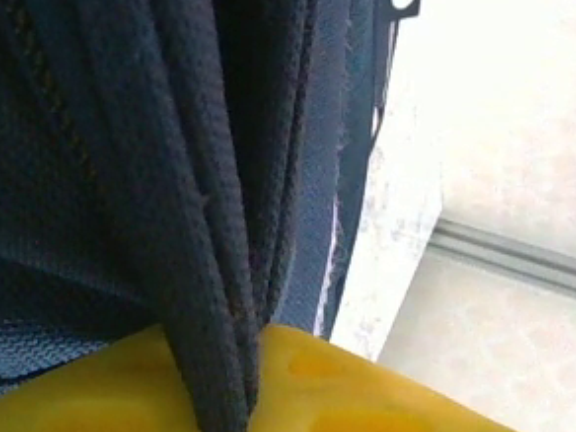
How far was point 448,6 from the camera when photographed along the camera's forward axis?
68.4cm

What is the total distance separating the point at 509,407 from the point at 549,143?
11.89 inches

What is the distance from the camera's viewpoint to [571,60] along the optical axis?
674 millimetres

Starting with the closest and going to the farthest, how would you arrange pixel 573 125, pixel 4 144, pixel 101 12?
1. pixel 101 12
2. pixel 4 144
3. pixel 573 125

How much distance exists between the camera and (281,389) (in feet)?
0.25

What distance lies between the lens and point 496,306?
0.96 m

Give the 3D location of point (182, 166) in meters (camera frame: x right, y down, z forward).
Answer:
(-0.009, -0.004, 0.062)

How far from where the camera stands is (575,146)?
768 millimetres

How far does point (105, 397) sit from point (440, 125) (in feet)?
2.59

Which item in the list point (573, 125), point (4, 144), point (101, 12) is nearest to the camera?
point (101, 12)

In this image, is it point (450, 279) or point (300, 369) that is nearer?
point (300, 369)

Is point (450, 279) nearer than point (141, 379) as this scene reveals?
No

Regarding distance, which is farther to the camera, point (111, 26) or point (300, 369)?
point (300, 369)

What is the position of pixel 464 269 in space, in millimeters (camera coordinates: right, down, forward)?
(216, 63, 988)

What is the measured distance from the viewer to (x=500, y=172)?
0.86m

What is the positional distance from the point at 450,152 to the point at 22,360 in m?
0.80

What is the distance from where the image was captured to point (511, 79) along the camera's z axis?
0.73 meters

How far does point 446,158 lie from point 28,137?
2.730 ft

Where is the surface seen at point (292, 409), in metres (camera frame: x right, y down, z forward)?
(0.000, 0.018, 0.074)

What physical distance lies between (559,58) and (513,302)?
36.6 cm

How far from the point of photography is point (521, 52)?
692 mm

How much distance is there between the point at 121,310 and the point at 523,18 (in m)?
0.63

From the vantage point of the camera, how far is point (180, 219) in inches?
2.48
